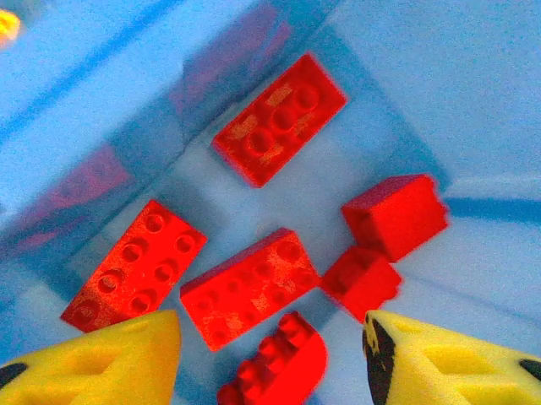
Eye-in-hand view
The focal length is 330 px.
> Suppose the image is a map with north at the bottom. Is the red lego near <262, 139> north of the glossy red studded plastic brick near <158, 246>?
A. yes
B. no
B
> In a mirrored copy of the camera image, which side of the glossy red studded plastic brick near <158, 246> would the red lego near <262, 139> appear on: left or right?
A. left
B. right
A
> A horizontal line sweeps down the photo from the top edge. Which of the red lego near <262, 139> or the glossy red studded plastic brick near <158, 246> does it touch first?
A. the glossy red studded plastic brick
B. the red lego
B
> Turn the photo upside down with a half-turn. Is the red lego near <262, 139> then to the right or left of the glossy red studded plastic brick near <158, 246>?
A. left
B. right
A
